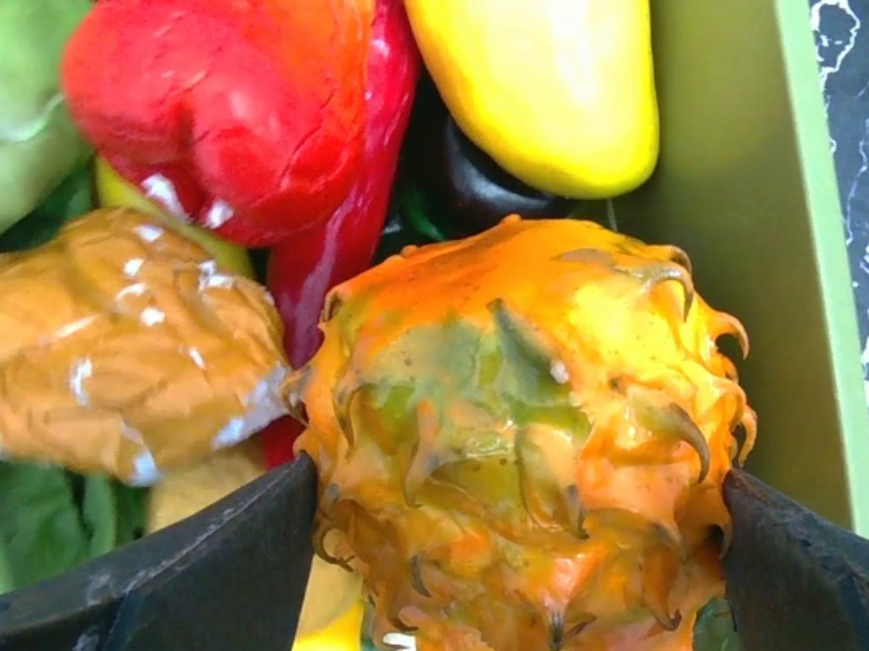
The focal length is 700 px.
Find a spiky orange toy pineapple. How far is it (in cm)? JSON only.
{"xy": [526, 403], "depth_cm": 11.0}
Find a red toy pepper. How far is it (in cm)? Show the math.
Pixel: (213, 84)
Edges: (76, 123), (361, 123)
Apparent span = 361 - 76 = 285 px
True span ≈ 5.7 cm
Depth = focal length * true span / apparent span = 700 * 5.7 / 285 = 14.0 cm
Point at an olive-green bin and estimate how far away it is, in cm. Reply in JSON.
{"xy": [735, 202], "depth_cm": 16.5}
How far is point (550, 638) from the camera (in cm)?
11.6
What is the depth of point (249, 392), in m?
0.151
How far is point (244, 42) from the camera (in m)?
0.136
